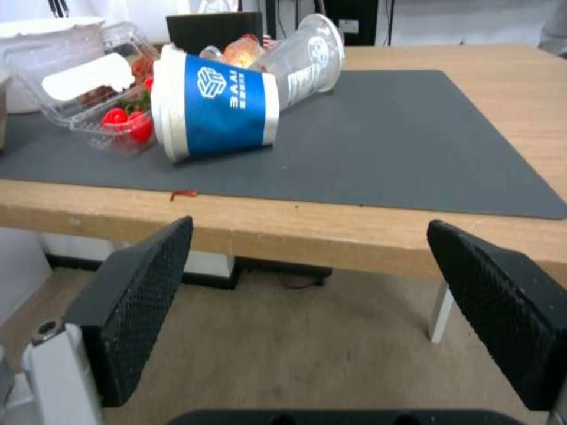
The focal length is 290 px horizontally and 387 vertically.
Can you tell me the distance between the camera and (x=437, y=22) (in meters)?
2.35

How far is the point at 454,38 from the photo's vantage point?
93.56 inches

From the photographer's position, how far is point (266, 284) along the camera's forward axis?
118.8cm

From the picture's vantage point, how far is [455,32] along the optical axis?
2.36 metres

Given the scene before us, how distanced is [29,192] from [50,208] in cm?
4.9

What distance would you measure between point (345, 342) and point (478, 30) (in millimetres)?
2418

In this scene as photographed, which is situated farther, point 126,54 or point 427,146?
point 126,54

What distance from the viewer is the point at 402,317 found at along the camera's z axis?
104.5cm

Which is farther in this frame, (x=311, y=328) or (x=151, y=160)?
(x=311, y=328)

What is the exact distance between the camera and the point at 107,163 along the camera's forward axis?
31.3cm

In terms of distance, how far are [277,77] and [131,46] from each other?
26.4 cm

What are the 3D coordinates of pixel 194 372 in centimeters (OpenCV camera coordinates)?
(-29.4, 39.0, 93.8)

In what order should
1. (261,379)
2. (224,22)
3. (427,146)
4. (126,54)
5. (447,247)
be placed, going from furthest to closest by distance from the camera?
(261,379)
(224,22)
(126,54)
(427,146)
(447,247)

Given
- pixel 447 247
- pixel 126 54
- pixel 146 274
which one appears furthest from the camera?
pixel 126 54

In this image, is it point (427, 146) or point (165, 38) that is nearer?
point (427, 146)

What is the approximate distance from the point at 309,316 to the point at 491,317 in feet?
3.35

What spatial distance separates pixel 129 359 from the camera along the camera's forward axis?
0.241ft

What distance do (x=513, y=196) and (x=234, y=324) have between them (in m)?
0.97

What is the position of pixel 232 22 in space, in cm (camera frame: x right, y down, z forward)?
(-12.0, -33.7, 66.6)

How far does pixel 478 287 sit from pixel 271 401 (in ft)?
2.90

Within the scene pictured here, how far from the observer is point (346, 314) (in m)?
1.07

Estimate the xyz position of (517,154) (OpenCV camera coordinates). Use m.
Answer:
(0.215, -0.041, 0.261)

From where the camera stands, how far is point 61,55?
1.415ft
